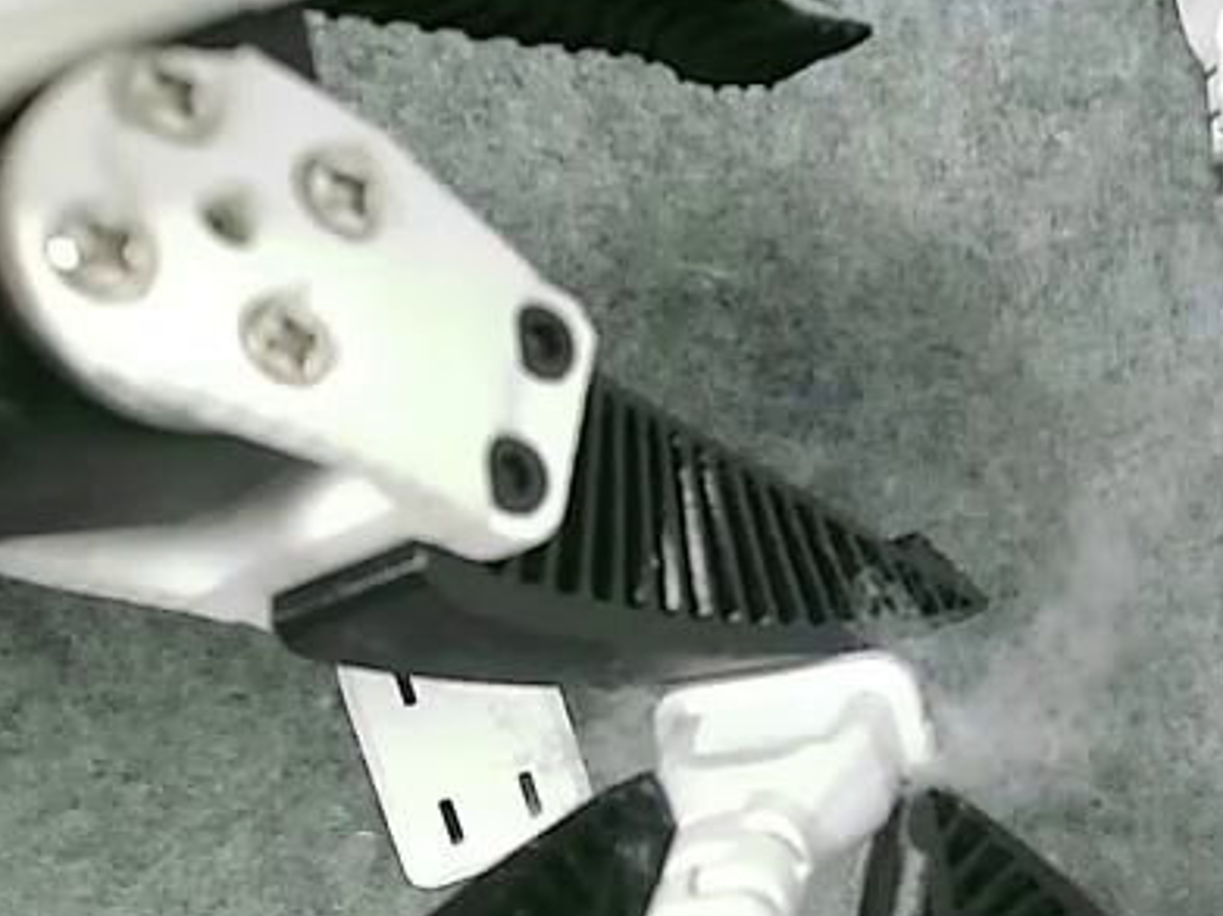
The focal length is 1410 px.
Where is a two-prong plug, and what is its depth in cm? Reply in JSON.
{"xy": [780, 742], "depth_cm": 13.1}
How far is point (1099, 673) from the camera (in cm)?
26.6
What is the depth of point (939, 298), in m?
0.258
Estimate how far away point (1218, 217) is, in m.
0.271
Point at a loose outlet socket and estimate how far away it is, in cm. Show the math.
Position in the image: (467, 767)
Endpoints: (373, 783), (569, 717)
Apparent size = √((569 - 373)² + (783 - 717)²) = 207 px
Physical size ≈ 3.2 cm
Depth = focal length · physical size / apparent size = 1410 · 3.2 / 207 = 21.8 cm
